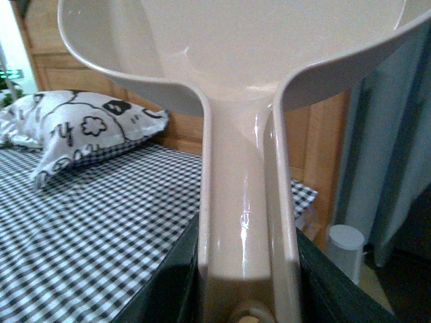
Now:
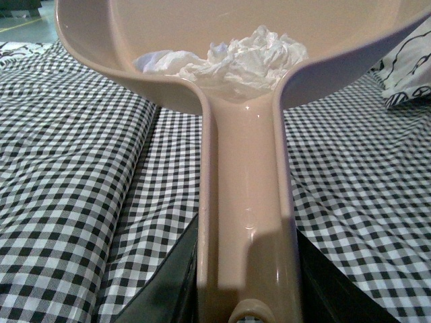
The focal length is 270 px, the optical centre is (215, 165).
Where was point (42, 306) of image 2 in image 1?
out of view
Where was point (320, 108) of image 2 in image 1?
hidden
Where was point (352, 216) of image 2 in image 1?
hidden
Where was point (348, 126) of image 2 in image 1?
hidden
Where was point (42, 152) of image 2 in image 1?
out of view
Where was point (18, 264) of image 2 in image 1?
out of view
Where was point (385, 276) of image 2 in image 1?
hidden
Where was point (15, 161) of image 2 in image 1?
out of view
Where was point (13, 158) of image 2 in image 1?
out of view
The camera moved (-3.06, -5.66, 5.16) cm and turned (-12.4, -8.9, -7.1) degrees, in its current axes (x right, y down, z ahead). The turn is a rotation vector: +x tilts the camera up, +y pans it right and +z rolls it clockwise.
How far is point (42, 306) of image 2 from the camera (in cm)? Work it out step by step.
Same point in image 1: out of view, so can't triangulate
Depth by eye ~ 26.3 cm
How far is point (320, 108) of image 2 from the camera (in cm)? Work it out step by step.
Same point in image 1: hidden, so can't triangulate
Depth by eye ~ 76.4 cm
